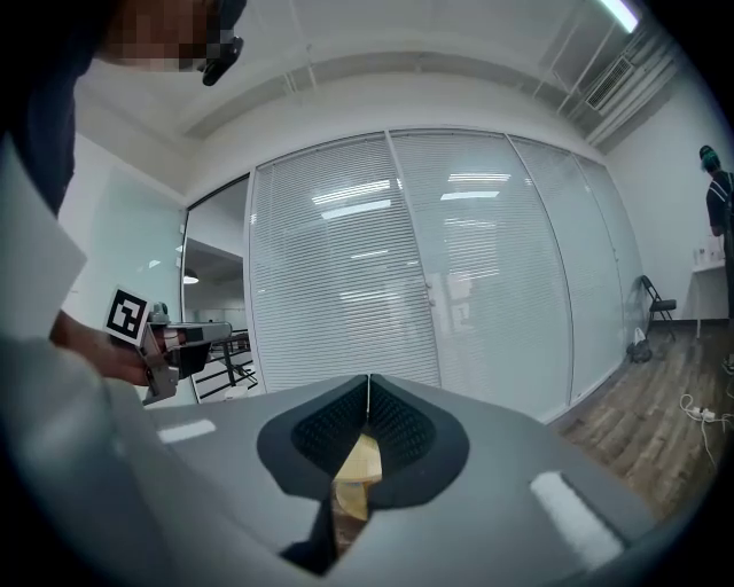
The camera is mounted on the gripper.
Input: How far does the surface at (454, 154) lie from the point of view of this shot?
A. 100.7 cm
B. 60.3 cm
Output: A
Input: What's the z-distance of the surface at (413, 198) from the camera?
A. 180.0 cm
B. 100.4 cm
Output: B
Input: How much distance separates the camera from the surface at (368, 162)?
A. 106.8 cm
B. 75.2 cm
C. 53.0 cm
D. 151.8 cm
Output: A
